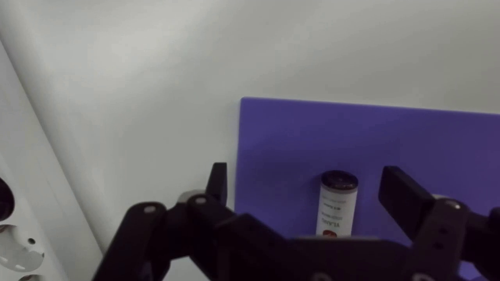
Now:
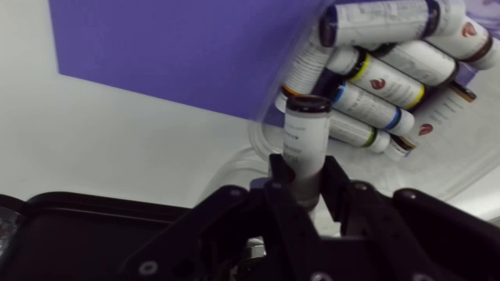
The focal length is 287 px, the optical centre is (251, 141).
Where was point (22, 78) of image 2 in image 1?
out of view
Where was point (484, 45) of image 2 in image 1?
out of view
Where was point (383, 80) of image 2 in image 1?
out of view
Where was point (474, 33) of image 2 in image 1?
out of view
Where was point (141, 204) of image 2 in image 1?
out of view
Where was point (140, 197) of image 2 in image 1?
out of view
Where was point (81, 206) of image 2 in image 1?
out of view
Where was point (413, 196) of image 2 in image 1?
on the gripper
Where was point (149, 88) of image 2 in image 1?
out of view
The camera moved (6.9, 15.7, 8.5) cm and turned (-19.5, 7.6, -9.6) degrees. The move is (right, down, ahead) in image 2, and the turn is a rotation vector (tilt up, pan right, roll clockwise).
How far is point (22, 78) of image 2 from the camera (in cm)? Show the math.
Match in image 1: out of view, so can't triangulate
Estimated depth: about 24.1 cm
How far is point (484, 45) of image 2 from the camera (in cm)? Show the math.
Match in image 1: out of view, so can't triangulate
Estimated depth: about 19.4 cm
